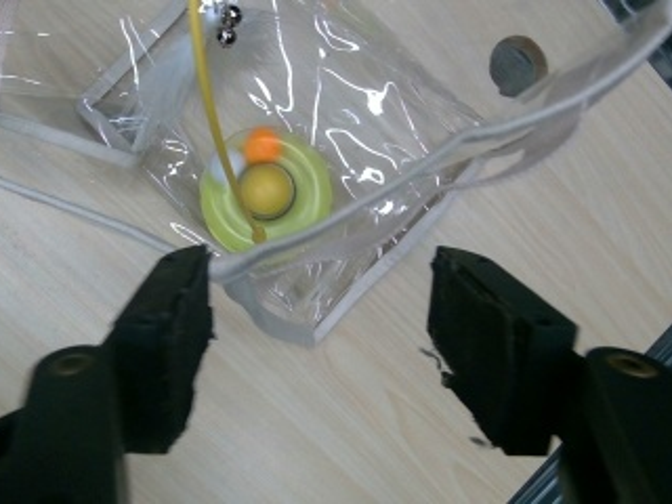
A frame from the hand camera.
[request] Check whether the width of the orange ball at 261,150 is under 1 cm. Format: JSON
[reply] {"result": false}
